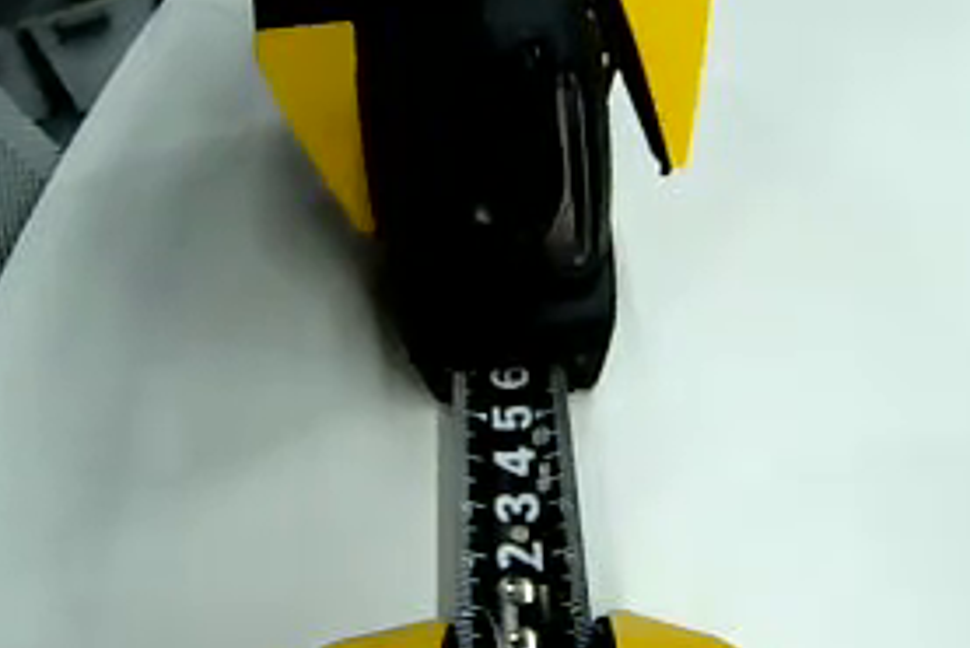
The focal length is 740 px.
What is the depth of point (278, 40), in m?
0.145
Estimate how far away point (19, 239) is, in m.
0.216
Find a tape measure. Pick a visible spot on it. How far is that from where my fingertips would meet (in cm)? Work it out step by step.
Where the fingertips would meet: pixel (546, 590), depth ≈ 12.5 cm
Tape measure: pixel (523, 621), depth ≈ 11.6 cm
Ahead = object depth - fingertip depth = 11.6 - 12.5 = -0.9 cm
Right of the fingertips ≈ -0.4 cm
Down from the fingertips ≈ 0.1 cm
Total distance = sqrt(ahead^2 + right^2 + down^2) = sqrt((-0.9)^2 + (-0.4)^2 + 0.1^2) = 1.0 cm
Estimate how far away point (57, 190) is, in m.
0.232
